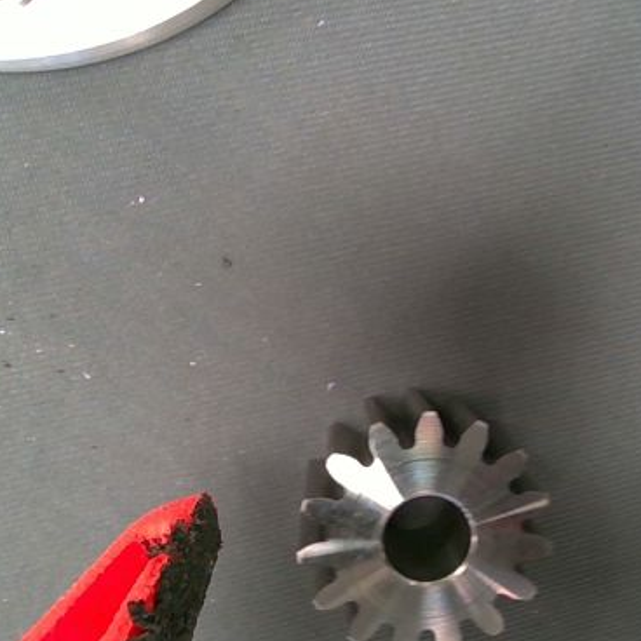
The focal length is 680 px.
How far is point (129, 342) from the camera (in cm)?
12.0
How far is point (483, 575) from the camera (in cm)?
11.2
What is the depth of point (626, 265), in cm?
13.1
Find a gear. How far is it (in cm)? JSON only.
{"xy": [425, 540], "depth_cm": 11.4}
